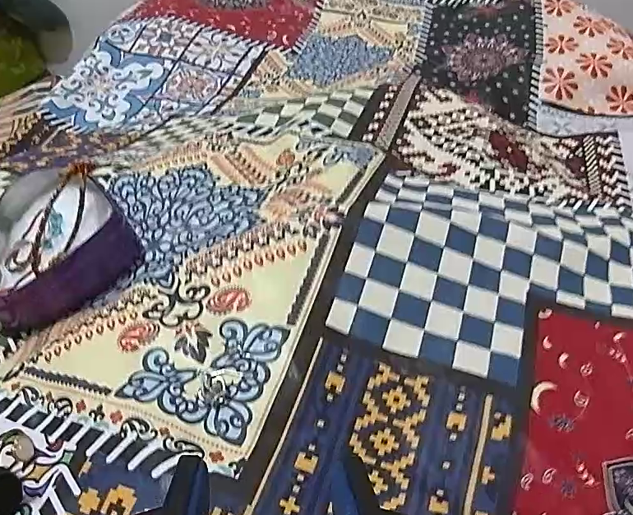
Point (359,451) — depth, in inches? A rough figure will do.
Somewhere near 7 in.
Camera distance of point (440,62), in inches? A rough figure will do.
It's roughly 22 in from the lens.
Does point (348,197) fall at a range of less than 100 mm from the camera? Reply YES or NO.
NO
